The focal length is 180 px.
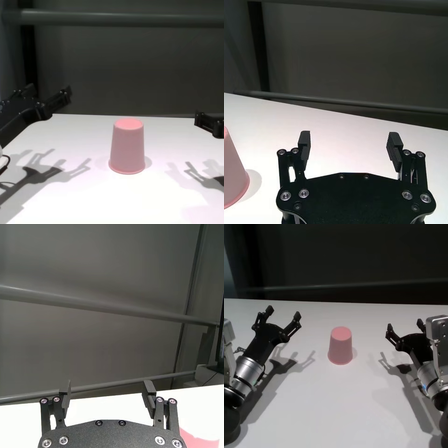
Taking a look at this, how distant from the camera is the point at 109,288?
0.97 m

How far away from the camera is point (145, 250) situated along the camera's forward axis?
1.07 m

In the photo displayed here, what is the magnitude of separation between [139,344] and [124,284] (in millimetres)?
389

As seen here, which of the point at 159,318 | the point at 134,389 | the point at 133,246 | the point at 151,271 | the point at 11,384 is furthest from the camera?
the point at 134,389

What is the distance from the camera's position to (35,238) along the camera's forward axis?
70.4 centimetres

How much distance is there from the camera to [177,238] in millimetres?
1227

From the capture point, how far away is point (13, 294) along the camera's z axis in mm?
495

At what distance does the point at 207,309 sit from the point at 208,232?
1.965ft

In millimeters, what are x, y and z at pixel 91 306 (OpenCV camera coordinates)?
(-77, -108, 664)

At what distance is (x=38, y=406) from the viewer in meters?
0.36

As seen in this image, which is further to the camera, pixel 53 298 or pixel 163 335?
pixel 163 335

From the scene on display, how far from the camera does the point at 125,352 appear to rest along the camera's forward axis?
3.669 feet

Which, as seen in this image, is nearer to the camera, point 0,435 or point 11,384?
point 0,435

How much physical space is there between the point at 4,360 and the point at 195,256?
1.42 m

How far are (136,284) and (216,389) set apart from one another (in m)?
0.68

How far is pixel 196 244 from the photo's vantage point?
53.58 inches

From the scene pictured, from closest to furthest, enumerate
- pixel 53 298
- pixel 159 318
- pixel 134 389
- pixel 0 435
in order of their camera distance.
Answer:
pixel 0 435, pixel 53 298, pixel 159 318, pixel 134 389

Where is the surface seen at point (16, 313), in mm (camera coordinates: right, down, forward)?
(-382, -93, 702)

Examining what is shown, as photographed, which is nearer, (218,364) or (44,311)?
(44,311)

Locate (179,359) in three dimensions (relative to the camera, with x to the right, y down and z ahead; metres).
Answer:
(0.522, 0.185, 1.478)

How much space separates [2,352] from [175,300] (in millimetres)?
1137

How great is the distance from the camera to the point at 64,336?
848 millimetres

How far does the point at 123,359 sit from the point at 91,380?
0.777ft
